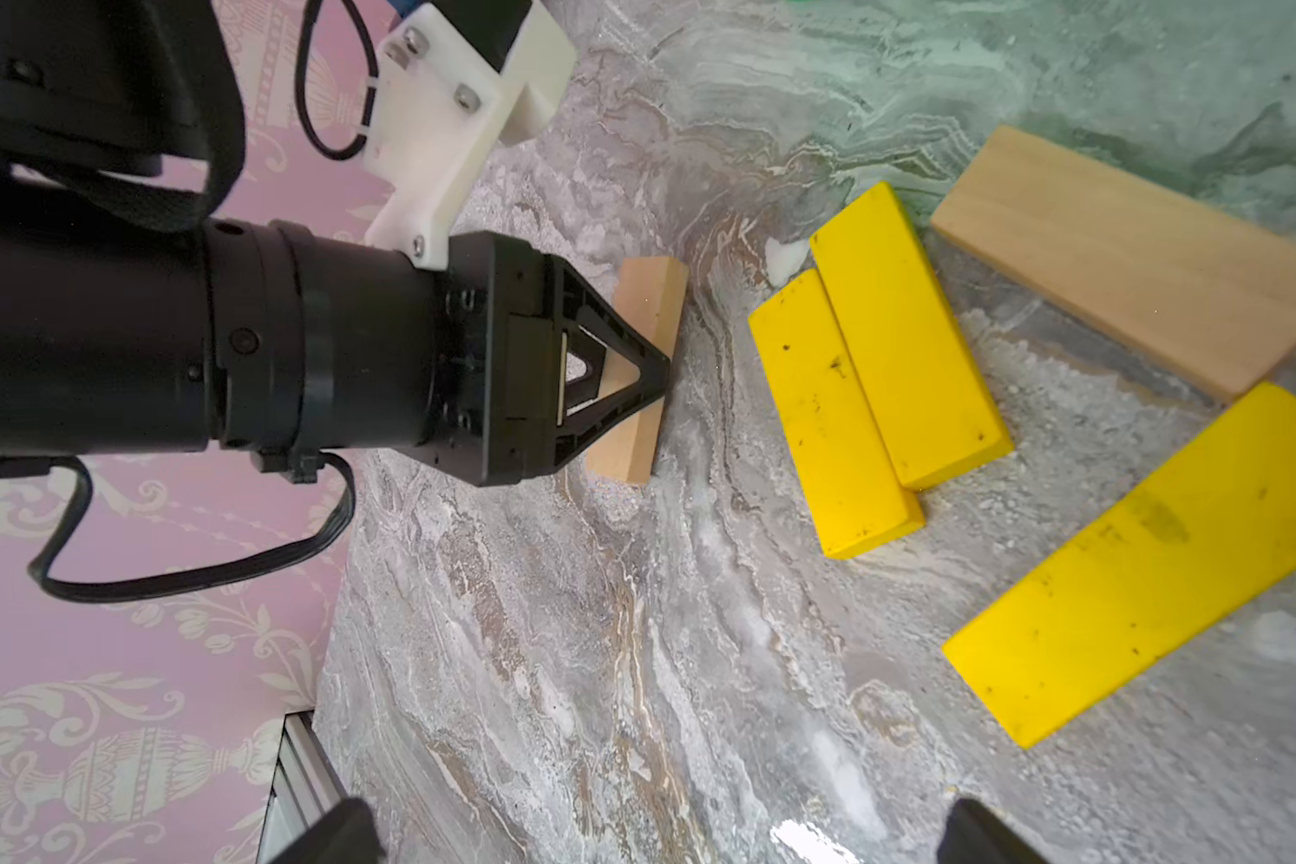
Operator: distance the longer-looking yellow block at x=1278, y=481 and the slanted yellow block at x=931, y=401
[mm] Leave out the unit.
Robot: 74
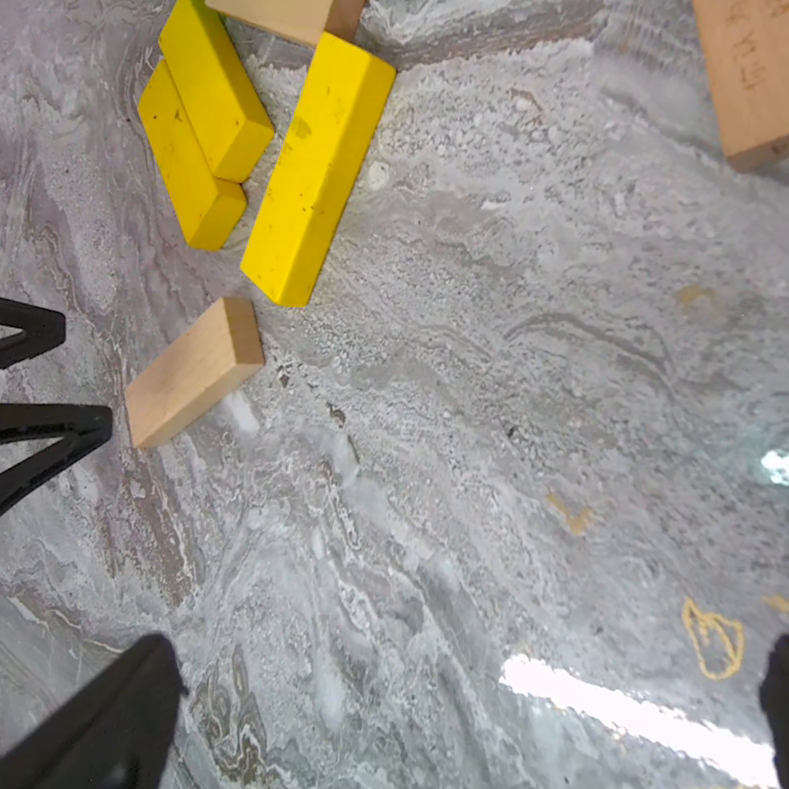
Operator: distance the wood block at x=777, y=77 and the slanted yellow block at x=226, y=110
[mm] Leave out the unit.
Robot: 213
